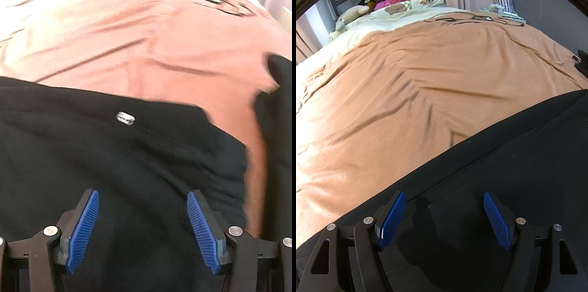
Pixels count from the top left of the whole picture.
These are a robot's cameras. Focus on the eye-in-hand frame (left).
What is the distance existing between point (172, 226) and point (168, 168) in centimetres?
4.5

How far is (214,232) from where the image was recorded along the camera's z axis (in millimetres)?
74

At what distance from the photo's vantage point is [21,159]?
5.82 inches

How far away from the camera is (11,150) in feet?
0.50

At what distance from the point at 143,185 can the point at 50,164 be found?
0.255 feet

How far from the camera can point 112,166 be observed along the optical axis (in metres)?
0.15

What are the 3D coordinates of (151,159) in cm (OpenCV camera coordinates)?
(0.5, 1.1, 15.4)

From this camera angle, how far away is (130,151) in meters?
0.15

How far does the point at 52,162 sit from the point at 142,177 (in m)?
0.07

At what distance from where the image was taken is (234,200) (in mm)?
144

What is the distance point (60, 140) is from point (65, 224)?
0.10 meters

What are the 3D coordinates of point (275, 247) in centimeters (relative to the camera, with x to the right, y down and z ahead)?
(5.7, 4.5, 6.4)

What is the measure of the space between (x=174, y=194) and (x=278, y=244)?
3.44 inches

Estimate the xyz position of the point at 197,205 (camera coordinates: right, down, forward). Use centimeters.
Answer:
(2.6, 3.1, 9.7)

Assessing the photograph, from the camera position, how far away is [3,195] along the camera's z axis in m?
0.13

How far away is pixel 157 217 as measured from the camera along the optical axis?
136 mm

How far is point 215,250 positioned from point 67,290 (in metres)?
0.11

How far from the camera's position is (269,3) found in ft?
2.96
